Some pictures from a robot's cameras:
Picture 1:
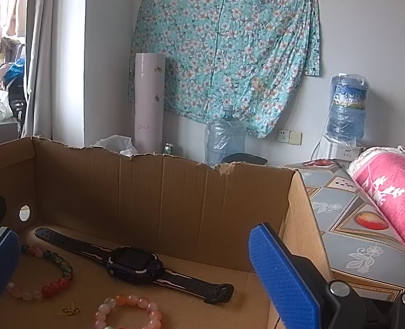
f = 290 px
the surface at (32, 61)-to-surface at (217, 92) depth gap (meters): 0.68
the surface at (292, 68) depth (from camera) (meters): 2.19
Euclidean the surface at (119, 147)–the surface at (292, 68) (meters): 1.55
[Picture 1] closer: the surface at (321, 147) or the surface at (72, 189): surface at (72, 189)
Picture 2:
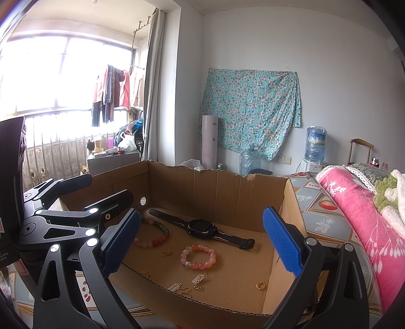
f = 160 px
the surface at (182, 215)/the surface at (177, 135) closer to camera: surface at (182, 215)
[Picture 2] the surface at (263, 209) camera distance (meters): 0.30
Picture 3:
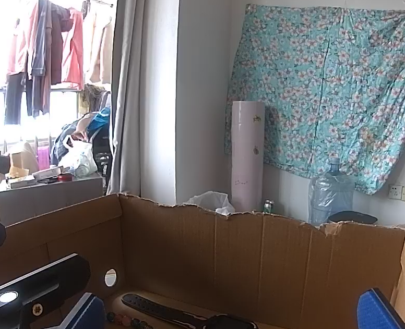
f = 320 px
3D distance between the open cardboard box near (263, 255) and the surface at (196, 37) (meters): 2.17
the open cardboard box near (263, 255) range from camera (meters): 0.32
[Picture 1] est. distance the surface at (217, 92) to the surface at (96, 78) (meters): 1.01
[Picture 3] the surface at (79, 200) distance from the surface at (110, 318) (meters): 1.52
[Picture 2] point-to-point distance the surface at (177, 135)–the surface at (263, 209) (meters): 1.99
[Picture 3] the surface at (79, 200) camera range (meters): 1.73
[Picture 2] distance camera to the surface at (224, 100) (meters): 2.35
